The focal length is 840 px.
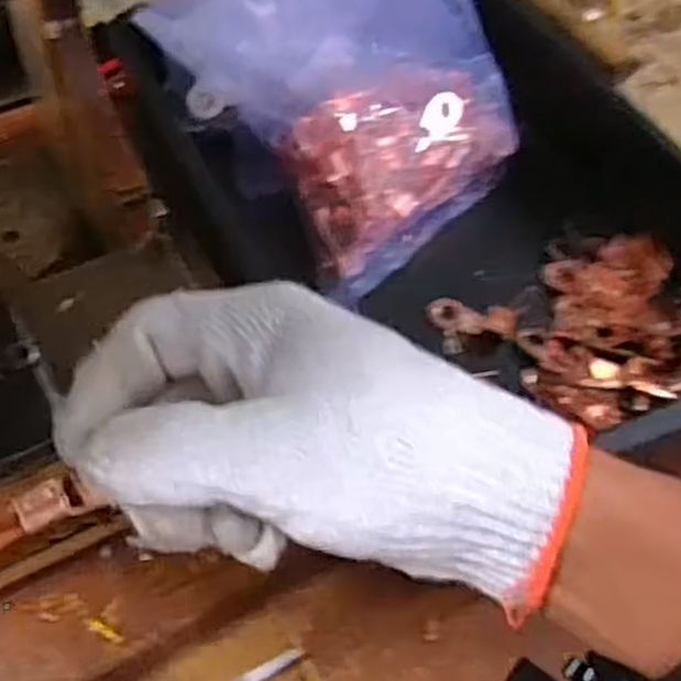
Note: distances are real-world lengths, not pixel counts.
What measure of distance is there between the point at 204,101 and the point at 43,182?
109 mm

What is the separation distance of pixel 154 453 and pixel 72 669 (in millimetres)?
165

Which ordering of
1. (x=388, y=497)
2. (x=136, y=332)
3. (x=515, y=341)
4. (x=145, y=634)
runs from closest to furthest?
(x=388, y=497) < (x=136, y=332) < (x=145, y=634) < (x=515, y=341)

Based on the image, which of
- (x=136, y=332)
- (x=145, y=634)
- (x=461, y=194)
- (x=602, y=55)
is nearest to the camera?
(x=136, y=332)

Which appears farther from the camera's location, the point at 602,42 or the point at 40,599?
the point at 602,42

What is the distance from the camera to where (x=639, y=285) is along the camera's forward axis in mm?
469

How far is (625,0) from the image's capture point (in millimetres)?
651

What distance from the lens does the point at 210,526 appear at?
0.849 ft

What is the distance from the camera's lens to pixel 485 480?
227 mm

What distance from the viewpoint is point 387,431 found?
226mm

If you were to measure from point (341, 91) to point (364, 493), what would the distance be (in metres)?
0.33

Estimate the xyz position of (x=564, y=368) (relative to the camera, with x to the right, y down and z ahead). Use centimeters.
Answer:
(10.6, 1.2, 43.2)

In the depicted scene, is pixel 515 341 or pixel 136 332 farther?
pixel 515 341

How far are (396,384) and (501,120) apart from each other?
1.031ft

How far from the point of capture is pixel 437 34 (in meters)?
0.49

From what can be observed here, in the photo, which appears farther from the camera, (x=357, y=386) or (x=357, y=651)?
(x=357, y=651)

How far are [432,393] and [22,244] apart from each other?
305mm

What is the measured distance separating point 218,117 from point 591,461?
35.0 cm

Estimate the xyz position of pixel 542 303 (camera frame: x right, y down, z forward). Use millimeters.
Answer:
(105, -21, 468)

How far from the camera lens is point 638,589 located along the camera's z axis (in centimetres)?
23.6

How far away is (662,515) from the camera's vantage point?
23.5 centimetres

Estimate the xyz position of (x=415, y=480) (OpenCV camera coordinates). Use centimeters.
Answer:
(1.8, 3.5, 22.5)

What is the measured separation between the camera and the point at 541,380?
0.44 meters
